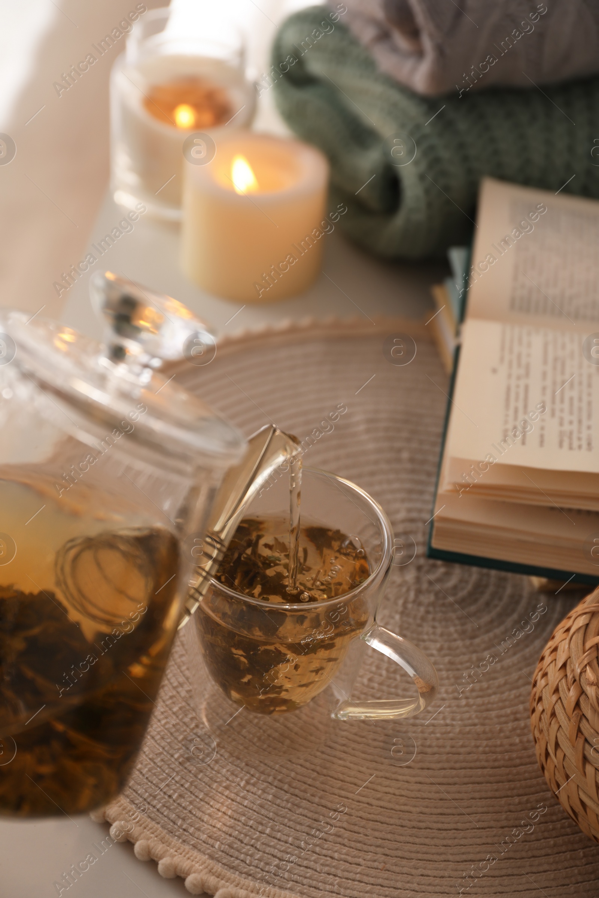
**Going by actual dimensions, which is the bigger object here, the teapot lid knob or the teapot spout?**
teapot spout

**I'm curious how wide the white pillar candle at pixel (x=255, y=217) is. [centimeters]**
7.3

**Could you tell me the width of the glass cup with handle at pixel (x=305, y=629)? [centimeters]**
8.6

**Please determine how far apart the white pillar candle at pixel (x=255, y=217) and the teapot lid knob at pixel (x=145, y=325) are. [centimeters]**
24.4

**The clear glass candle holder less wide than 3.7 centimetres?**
No.

